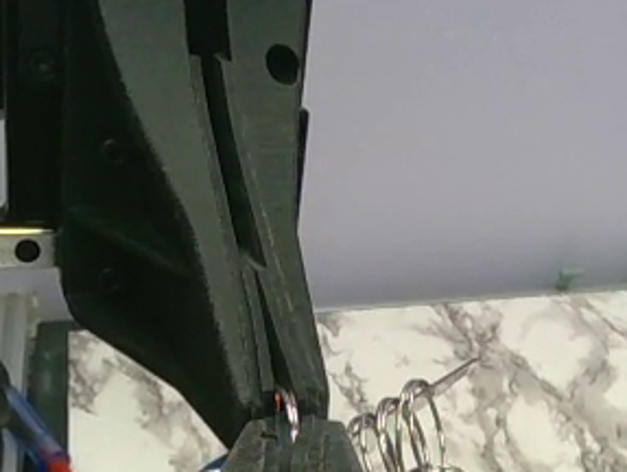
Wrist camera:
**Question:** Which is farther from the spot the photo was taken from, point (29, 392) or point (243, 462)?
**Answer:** Point (29, 392)

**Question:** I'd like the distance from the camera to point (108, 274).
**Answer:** 0.197 m

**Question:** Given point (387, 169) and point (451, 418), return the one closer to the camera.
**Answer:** Point (451, 418)

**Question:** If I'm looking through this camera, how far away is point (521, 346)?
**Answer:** 0.757 m

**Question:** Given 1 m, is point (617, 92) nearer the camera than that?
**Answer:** Yes

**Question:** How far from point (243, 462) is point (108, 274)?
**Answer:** 0.091 m

